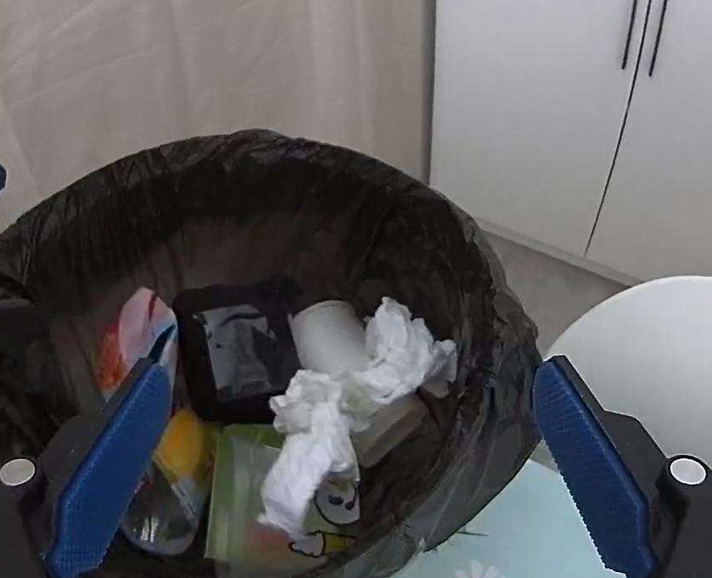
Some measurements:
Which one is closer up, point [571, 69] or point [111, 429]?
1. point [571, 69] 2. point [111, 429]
2
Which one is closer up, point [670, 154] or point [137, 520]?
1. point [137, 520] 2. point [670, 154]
1
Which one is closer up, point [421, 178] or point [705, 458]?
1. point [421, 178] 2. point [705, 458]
2
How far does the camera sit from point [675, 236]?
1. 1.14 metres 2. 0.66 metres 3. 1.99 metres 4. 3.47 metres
1
